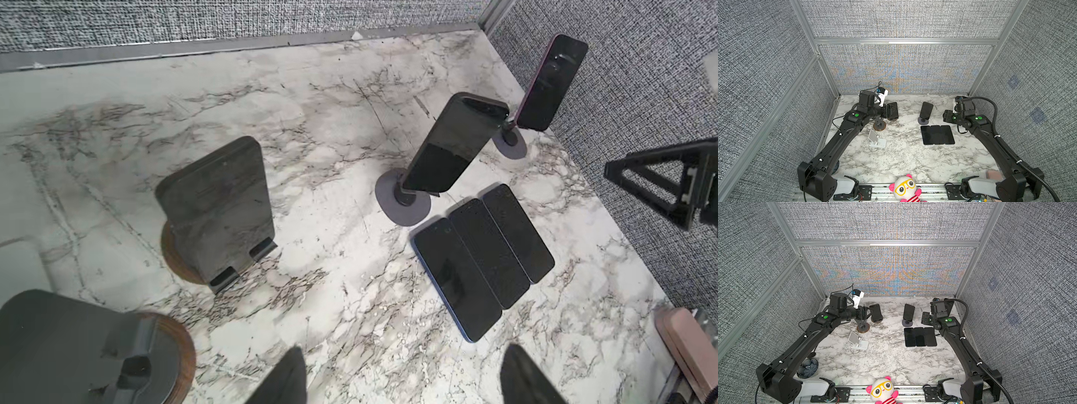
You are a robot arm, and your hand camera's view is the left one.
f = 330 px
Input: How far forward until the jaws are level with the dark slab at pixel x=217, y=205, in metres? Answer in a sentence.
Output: The axial distance from the jaws to the dark slab at pixel x=217, y=205 is 0.151 metres.
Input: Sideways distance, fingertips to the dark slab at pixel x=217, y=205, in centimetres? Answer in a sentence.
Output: The lateral offset of the dark slab at pixel x=217, y=205 from the gripper fingertips is 13.6 centimetres left.
